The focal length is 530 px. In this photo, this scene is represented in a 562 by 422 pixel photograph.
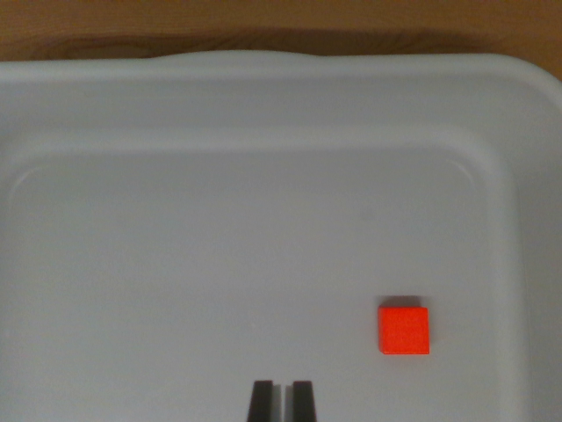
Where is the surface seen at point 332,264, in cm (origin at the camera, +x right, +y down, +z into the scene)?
(4.8, 4.8, 54.1)

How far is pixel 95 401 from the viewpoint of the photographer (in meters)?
0.52

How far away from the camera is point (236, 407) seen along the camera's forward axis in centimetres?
52.4

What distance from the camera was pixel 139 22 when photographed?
1.836 ft

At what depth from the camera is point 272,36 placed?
1.844 ft

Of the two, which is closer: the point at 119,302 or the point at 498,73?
the point at 498,73

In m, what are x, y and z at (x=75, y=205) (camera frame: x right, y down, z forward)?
(-0.209, -0.011, 0.540)

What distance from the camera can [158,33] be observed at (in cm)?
56.0

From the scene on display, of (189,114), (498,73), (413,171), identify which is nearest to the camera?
(498,73)

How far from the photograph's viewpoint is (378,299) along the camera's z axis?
53.9cm

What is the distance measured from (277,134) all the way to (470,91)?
186 millimetres

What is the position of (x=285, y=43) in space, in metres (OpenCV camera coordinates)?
(0.001, -0.181, 0.562)

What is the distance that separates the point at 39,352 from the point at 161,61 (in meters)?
0.31

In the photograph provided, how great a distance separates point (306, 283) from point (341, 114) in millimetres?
173

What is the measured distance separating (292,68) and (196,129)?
0.14 meters

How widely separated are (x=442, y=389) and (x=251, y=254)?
22.9 cm

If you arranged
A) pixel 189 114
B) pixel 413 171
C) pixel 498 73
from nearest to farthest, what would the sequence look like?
1. pixel 498 73
2. pixel 189 114
3. pixel 413 171

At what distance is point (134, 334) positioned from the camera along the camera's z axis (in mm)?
529

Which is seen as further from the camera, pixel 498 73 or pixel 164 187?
pixel 164 187

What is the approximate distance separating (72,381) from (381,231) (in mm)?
337

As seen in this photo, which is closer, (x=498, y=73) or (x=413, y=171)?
(x=498, y=73)

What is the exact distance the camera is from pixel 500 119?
513mm

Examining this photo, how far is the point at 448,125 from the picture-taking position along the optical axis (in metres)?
0.54
